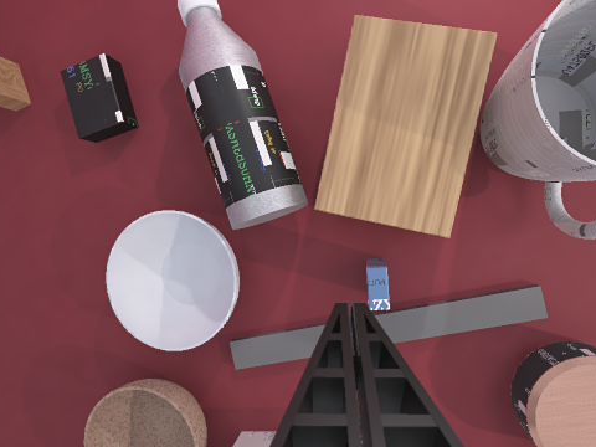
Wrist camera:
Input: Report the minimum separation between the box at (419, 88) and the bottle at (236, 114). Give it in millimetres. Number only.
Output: 10
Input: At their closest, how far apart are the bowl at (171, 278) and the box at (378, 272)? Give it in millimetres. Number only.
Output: 102
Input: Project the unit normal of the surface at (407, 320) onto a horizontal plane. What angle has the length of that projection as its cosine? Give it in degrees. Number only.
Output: 90
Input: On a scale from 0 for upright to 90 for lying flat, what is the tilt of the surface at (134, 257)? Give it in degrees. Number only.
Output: 44
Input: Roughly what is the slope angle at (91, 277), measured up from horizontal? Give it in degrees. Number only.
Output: 0
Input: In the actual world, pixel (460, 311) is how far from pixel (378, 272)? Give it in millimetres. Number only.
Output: 87
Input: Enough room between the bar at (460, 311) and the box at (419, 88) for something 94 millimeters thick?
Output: nope
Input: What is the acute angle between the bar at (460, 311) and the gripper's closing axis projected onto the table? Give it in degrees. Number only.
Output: 13
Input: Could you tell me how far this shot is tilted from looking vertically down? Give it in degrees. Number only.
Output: 13
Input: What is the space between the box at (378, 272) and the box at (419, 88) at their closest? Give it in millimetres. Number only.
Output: 28
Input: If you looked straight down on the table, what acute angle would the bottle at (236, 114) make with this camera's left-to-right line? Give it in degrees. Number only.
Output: 70
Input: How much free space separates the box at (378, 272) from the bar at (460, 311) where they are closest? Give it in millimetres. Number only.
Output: 15
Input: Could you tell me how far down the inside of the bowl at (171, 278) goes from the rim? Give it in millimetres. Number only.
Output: 31
